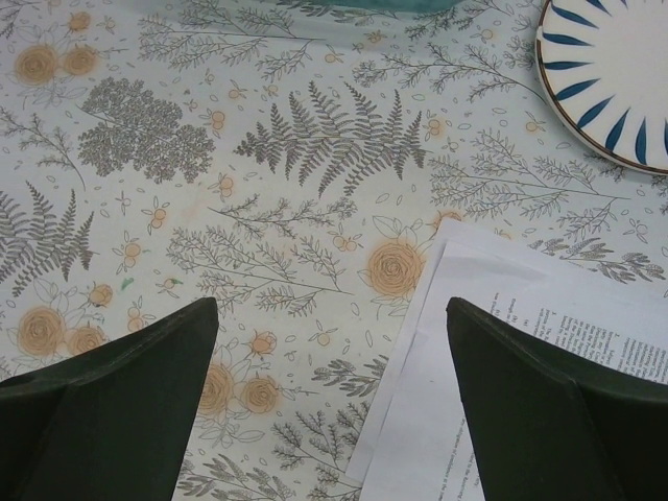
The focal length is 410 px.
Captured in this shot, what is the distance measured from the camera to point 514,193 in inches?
12.77

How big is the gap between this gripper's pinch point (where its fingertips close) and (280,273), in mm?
181

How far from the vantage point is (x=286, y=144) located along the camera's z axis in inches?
13.43

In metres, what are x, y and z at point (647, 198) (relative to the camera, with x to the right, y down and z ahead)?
(0.246, -0.044, 0.318)

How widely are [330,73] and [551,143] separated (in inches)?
7.54

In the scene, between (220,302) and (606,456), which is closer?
(606,456)

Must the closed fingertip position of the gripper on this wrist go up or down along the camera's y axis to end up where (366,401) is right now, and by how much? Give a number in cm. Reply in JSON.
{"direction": "down", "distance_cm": 9.1}

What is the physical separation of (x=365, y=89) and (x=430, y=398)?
25.4 cm

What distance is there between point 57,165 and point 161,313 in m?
0.162

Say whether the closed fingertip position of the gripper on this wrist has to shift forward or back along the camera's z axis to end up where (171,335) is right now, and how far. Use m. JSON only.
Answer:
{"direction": "back", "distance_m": 0.042}

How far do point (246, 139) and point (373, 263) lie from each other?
0.148 metres

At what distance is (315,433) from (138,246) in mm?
206

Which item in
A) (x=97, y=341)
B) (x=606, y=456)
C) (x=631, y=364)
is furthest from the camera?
(x=97, y=341)

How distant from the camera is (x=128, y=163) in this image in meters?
0.347

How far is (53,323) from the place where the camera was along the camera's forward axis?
33.0 centimetres

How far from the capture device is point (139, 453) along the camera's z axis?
0.091 metres

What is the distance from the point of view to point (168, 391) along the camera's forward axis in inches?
4.17

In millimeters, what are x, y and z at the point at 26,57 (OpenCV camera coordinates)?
(-279, -179, 368)

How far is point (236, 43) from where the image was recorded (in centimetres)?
35.8

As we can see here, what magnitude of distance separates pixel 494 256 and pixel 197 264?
9.24 inches

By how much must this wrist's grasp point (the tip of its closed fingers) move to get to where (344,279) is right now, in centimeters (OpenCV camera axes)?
(1.0, 0.0, 17.3)

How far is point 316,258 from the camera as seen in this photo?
0.326 metres

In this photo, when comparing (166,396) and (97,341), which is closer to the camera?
(166,396)

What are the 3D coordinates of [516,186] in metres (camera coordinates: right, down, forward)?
(0.145, -0.055, 0.325)

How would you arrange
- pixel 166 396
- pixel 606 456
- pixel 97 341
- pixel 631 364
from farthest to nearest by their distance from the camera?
pixel 97 341 → pixel 631 364 → pixel 166 396 → pixel 606 456

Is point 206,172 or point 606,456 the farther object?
point 206,172

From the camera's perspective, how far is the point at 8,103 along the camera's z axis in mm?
362
